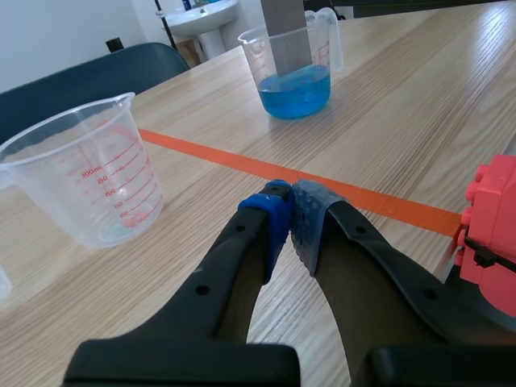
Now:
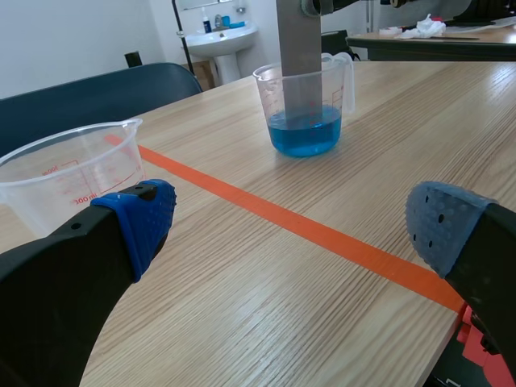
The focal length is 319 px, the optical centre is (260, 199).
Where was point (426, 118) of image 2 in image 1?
[415, 67]
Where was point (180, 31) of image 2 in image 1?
[159, 11]
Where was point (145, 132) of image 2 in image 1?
[139, 114]
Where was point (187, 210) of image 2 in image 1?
[189, 180]
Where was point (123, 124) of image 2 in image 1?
[116, 100]
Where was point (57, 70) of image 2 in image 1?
[39, 66]
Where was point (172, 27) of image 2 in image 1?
[150, 8]
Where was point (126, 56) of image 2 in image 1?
[108, 43]
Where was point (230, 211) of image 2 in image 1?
[230, 176]
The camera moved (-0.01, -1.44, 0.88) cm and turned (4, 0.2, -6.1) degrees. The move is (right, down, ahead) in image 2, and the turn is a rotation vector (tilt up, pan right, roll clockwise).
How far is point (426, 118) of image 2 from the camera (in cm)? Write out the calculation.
Match in image 1: (415, 67)
Lens distortion: small
Without the rotation = (415, 67) rotated by (-4, -0.2, 6.1) degrees = (422, 109)
Shift in y = 109 - 118 = -9 px, too small to triangulate
Depth ~ 37.9 cm
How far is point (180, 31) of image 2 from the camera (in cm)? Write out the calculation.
Match in image 1: (159, 11)
Lens distortion: small
Without the rotation = (159, 11) rotated by (-4, -0.2, 6.1) degrees = (180, 30)
Shift in y = 30 - 31 = -1 px, too small to triangulate
Depth ~ 191.9 cm
